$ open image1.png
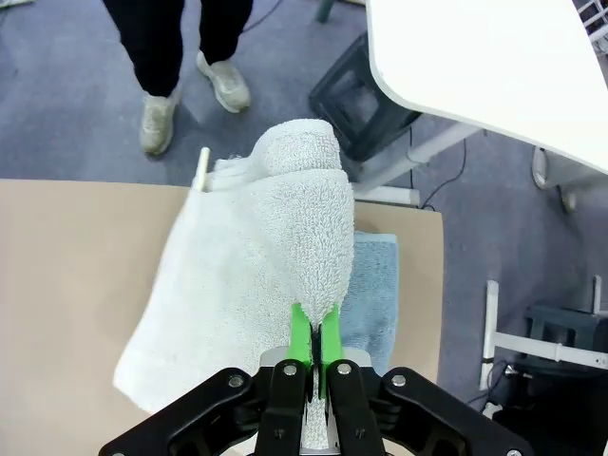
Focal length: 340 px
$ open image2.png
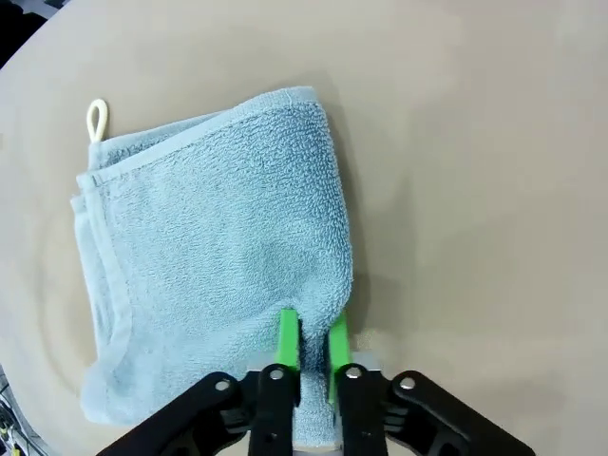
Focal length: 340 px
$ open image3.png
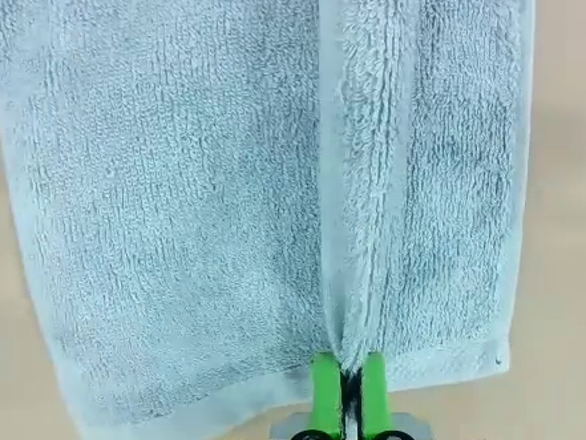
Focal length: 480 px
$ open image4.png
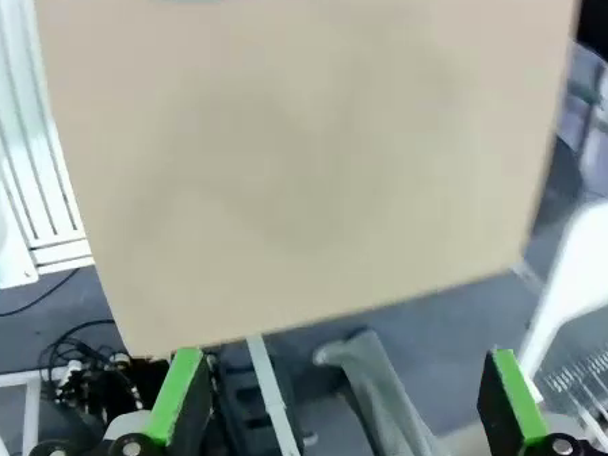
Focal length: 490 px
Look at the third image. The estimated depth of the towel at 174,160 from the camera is 146 mm.
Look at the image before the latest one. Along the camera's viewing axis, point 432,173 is 151 mm out.
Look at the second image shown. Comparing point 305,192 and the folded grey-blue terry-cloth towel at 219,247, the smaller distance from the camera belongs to point 305,192.
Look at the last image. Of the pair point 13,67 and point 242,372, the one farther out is point 242,372.
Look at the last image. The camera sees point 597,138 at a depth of 1939 mm.
